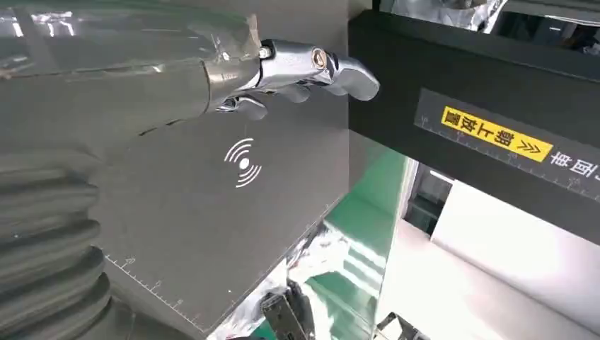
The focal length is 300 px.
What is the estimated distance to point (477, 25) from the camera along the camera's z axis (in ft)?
1.247
